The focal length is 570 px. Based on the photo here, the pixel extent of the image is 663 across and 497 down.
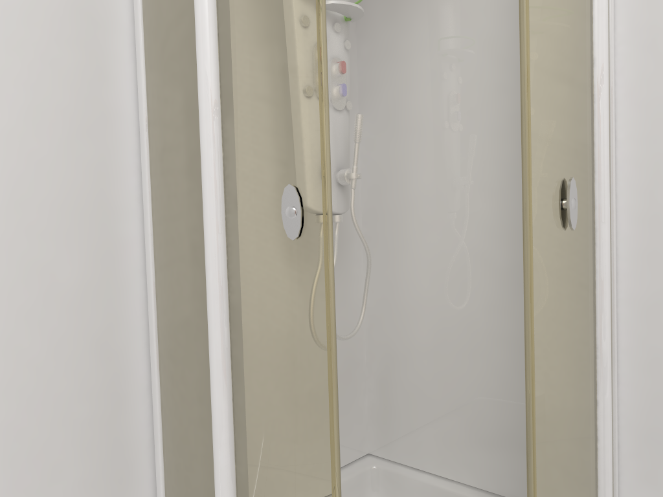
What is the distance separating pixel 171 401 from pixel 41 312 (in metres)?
0.36

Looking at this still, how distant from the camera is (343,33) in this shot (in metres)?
1.70

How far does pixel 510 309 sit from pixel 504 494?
572mm

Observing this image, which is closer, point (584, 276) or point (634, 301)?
point (584, 276)

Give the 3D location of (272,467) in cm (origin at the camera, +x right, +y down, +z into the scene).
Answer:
(-12, 45, 117)

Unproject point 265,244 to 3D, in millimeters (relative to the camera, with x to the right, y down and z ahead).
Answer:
(-133, -8, 1152)

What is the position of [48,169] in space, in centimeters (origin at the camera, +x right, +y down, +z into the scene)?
(-64, -18, 129)

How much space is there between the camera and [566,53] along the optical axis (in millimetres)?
1192

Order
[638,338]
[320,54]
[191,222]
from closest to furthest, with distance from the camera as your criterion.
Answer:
[320,54] < [191,222] < [638,338]

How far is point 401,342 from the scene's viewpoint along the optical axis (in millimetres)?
1986

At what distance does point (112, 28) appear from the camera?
140 cm

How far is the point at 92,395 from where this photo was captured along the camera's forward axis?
137 centimetres

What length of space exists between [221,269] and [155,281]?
309 mm

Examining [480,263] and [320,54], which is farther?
[480,263]

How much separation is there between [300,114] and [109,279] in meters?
0.65

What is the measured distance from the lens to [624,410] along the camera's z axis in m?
1.52

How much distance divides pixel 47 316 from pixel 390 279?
1.10 meters

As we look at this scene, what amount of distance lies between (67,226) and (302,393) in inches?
26.4

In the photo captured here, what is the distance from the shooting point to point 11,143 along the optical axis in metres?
1.23

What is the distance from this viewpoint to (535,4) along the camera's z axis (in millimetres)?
1136

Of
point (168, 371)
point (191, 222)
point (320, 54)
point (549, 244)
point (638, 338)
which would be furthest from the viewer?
point (638, 338)

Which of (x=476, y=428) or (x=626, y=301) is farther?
(x=476, y=428)

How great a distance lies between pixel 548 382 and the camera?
118cm
